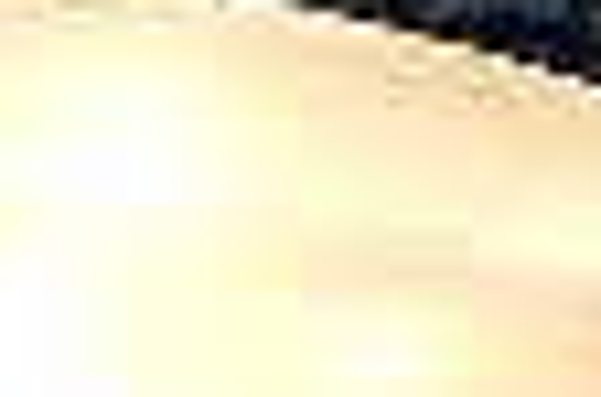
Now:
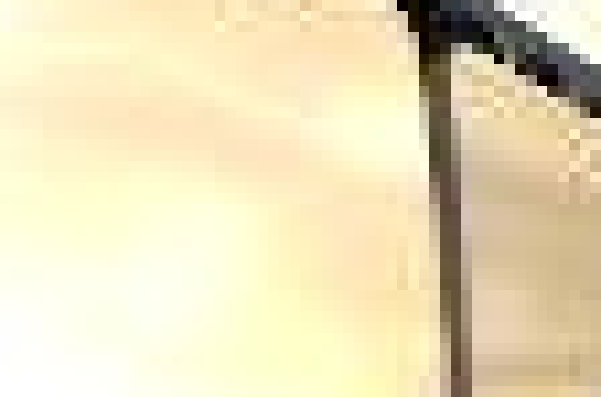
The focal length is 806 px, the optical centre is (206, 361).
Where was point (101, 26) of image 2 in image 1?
[323, 179]
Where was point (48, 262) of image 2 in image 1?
out of view
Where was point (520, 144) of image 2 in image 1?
out of view
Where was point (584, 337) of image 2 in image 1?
out of view
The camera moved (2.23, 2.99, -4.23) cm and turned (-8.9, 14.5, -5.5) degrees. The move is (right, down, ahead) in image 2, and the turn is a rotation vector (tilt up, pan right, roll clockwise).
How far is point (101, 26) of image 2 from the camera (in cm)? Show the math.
Match in image 1: (323, 179)
Lens distortion: too large to triangulate
Estimated depth ≈ 31.3 cm
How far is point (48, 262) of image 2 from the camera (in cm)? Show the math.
Match in image 1: out of view, so can't triangulate
Estimated depth ≈ 28.8 cm
